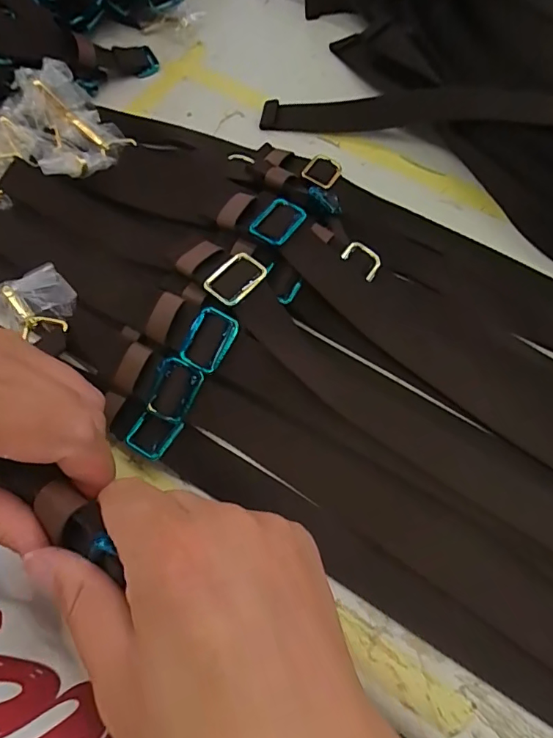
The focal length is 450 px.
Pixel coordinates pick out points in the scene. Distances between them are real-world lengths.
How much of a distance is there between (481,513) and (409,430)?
0.07 meters

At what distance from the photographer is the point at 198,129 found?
49.7cm

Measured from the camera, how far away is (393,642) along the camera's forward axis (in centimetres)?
29.0

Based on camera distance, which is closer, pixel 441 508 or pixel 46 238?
pixel 441 508

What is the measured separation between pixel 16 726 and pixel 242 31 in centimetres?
66.4

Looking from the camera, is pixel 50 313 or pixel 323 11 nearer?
pixel 50 313

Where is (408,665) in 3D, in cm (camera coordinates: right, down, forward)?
(8.3, 18.5, 28.4)

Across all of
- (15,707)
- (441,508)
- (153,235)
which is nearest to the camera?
(15,707)

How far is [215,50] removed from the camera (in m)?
0.54

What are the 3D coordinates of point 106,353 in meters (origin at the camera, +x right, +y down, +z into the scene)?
(-0.133, -0.012, 0.357)

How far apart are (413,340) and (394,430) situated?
71 mm

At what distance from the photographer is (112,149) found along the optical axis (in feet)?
1.49

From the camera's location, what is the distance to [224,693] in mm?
127

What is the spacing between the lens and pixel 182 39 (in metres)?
0.53

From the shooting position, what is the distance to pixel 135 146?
1.527ft

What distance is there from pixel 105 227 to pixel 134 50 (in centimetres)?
27.9

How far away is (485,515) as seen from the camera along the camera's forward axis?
31.4cm

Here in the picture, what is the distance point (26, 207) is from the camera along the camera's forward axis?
0.43 m

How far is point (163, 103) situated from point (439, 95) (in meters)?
0.29

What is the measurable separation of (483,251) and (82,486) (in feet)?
1.23

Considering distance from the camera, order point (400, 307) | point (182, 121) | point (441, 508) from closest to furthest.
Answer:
point (441, 508) < point (400, 307) < point (182, 121)

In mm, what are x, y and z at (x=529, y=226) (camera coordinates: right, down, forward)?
(250, -141, 449)

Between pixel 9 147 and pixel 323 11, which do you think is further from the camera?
pixel 323 11
